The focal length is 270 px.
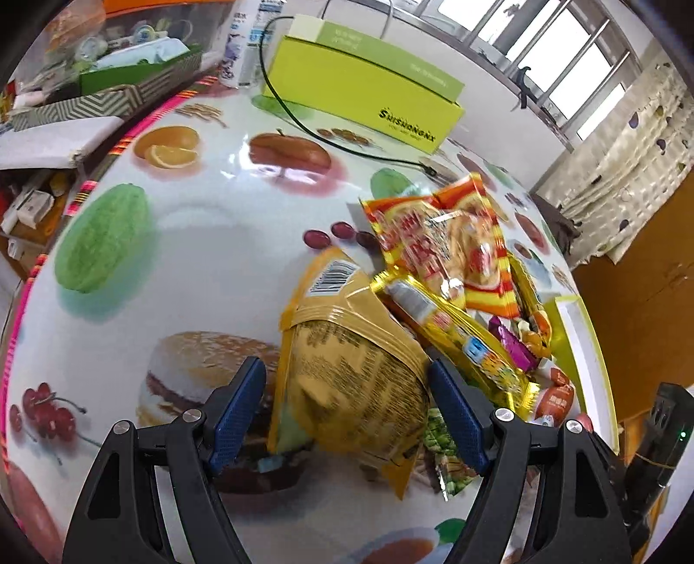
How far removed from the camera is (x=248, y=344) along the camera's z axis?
12.8 cm

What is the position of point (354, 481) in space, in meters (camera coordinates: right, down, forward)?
(0.005, 0.098, 0.113)

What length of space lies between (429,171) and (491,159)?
1.651 feet

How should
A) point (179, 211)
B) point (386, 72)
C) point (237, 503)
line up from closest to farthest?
point (237, 503) → point (179, 211) → point (386, 72)

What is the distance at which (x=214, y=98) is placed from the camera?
0.748 ft

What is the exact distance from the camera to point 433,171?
12.12 inches

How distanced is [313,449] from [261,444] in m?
0.026

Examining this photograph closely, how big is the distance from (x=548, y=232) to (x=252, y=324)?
0.588 m

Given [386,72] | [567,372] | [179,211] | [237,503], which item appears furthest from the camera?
[386,72]

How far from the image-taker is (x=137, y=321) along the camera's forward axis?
0.107 meters

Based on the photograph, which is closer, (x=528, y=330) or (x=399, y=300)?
(x=399, y=300)

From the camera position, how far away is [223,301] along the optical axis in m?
0.133

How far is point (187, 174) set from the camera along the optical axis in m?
0.161

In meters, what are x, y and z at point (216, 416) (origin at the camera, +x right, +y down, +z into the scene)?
(-0.040, 0.039, 0.070)

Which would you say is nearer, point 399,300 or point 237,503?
point 237,503

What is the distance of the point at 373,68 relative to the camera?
24.0 centimetres

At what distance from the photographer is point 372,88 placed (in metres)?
0.265

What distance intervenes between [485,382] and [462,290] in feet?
0.213

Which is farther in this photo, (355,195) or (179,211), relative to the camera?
(355,195)

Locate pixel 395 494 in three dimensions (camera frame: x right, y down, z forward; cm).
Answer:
(2.8, 11.3, 11.5)

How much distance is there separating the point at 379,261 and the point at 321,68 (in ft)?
0.856

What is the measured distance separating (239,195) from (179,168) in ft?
0.194

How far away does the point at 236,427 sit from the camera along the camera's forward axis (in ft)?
0.250
